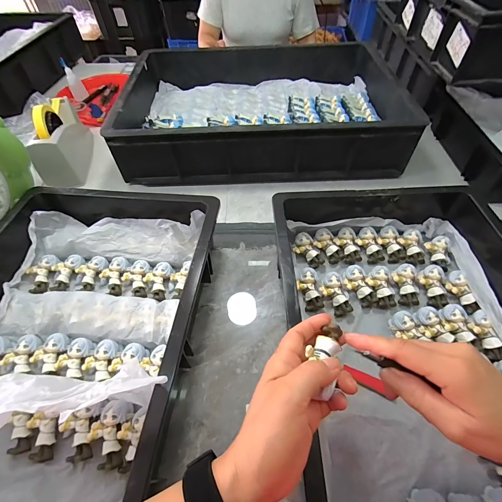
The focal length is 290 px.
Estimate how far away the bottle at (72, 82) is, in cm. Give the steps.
Edge pixels: (61, 57), (83, 101)
True size ≈ 13.9 cm
Apparent size = √((83 - 61)² + (101 - 57)²) = 49 px
Distance from the camera = focal length × true size / apparent size = 290 × 13.9 / 49 = 82.3 cm
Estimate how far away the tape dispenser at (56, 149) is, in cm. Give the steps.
Edge pixels: (59, 97), (59, 187)
True size ≈ 18.8 cm
Apparent size = 187 - 97 = 90 px
Distance from the camera = focal length × true size / apparent size = 290 × 18.8 / 90 = 60.6 cm
